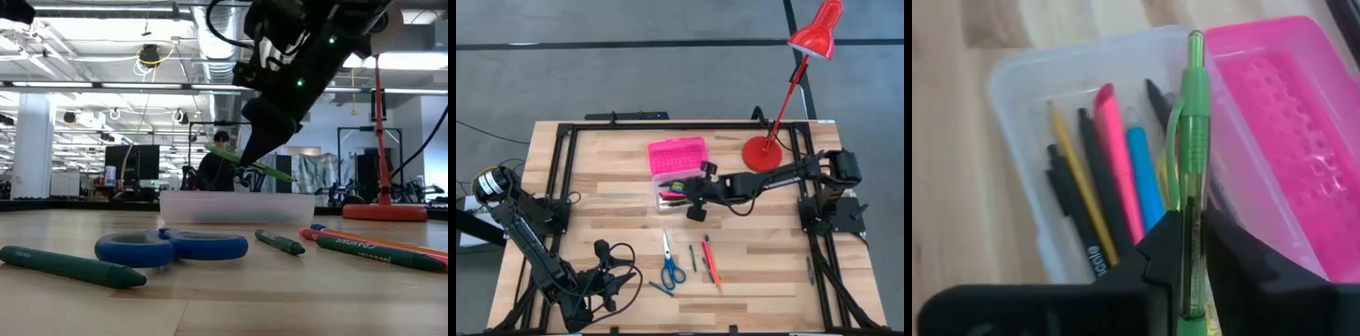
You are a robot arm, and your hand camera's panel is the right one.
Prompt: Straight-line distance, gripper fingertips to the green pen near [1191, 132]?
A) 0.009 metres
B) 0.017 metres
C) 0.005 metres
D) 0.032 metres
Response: D)

